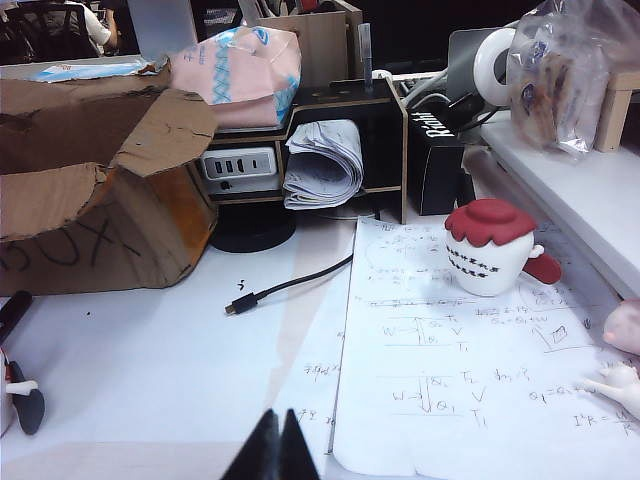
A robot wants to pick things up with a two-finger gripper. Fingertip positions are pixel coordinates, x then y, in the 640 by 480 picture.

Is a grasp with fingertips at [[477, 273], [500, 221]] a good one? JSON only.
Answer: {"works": true}

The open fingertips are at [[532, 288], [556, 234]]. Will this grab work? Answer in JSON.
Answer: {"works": false, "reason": "slips"}

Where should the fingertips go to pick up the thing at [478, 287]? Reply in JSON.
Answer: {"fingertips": [[437, 247], [544, 242]]}

